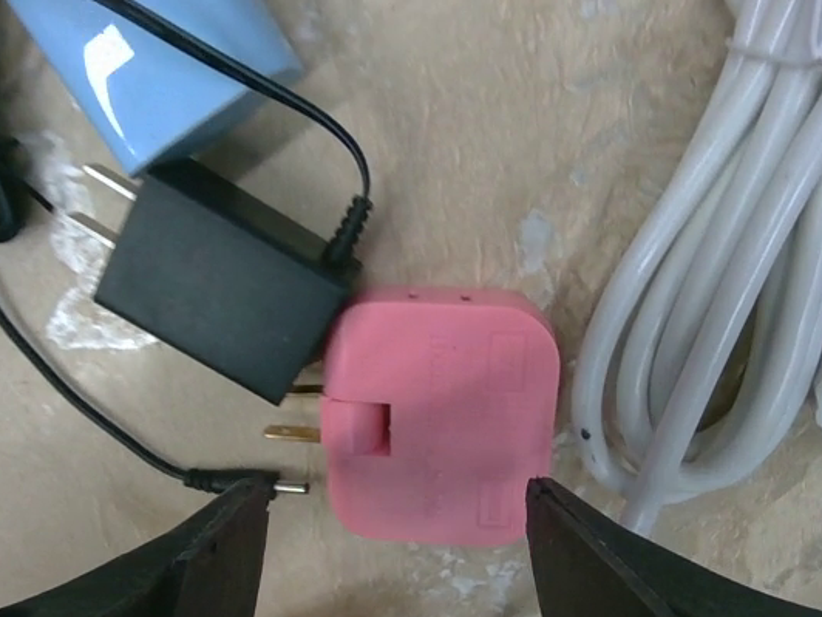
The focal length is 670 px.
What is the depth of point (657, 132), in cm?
15.0
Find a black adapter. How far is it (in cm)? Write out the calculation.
Location: (227, 279)
Endpoints: (159, 338), (242, 191)
Span in the image = sqrt((242 - 159)^2 + (338 - 191)^2) = 169 px
True span: about 3.8 cm
Depth = focal length * true span / span in the image = 670 * 3.8 / 169 = 15.1 cm
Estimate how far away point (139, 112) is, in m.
0.131
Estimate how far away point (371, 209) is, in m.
0.161
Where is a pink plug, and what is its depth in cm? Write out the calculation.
Location: (441, 354)
Endpoints: (431, 543), (447, 290)
Span in the image = sqrt((447 - 431)^2 + (543 - 290)^2) = 254 px
True span: about 6.5 cm
Depth = focal length * true span / span in the image = 670 * 6.5 / 254 = 17.1 cm
